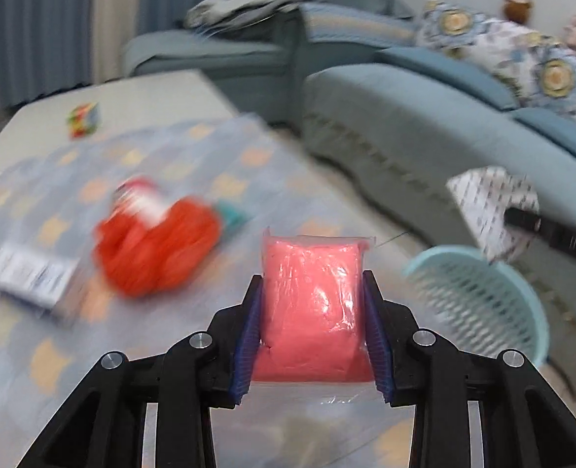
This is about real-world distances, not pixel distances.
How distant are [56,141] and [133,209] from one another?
416 mm

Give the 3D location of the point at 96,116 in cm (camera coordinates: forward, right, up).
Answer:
(55.3, -44.4, 25.3)

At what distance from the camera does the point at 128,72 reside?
36.91 inches

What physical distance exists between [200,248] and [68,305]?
152mm

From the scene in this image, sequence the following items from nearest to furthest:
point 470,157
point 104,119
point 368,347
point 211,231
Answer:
point 368,347 < point 211,231 < point 104,119 < point 470,157

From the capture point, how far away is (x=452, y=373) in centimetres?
6.2

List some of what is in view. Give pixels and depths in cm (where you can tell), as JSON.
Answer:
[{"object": "orange plastic bag", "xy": [156, 246], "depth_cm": 26.9}, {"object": "white box", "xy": [30, 276]}, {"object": "pink plastic packet", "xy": [311, 291], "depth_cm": 11.3}, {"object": "wrapper", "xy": [486, 197], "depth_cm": 21.4}, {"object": "basket", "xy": [476, 301], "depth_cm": 48.6}, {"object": "table", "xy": [196, 158], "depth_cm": 47.3}]

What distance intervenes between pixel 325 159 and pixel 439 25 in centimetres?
88.9

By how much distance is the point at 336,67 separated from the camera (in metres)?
1.074

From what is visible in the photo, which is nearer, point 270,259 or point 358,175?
point 270,259

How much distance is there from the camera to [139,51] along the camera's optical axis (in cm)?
106.8

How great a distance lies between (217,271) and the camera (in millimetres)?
314

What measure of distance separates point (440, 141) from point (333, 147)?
50.9 cm

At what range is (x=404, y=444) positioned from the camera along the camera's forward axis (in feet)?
0.619

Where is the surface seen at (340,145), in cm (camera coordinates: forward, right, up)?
(114.0, 20.4, 34.6)

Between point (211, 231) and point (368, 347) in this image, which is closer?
point (368, 347)

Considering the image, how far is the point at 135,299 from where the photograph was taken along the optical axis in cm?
27.4

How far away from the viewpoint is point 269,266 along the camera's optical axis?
0.117 m
